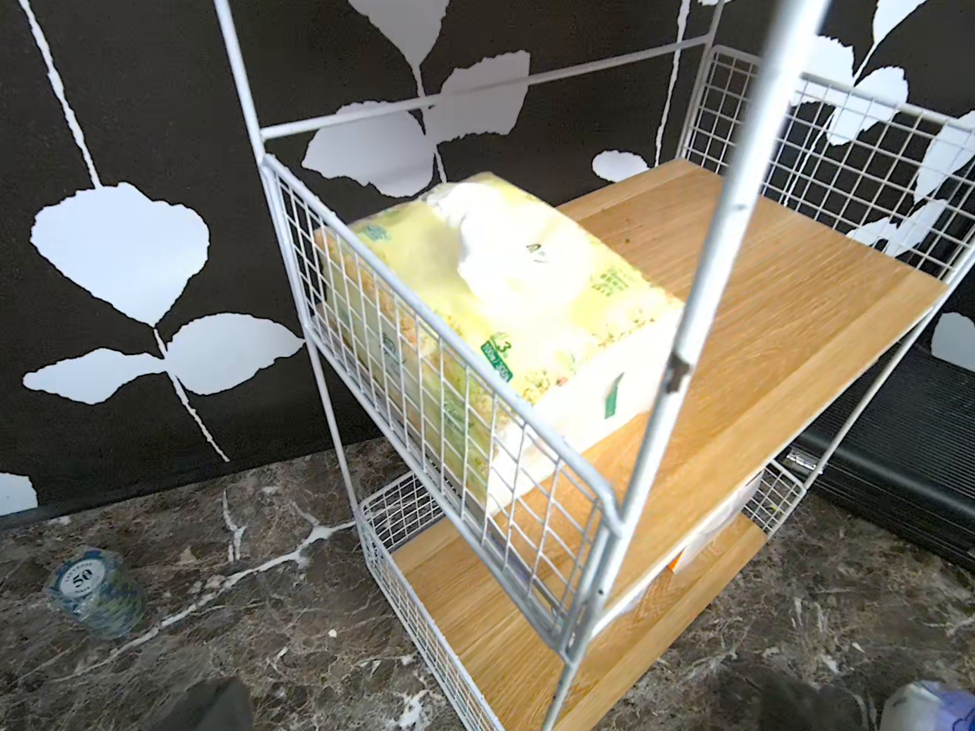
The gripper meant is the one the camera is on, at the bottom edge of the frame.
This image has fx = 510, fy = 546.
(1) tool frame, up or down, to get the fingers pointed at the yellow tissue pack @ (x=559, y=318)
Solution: up
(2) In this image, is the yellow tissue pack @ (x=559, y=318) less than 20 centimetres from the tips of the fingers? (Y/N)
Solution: Y
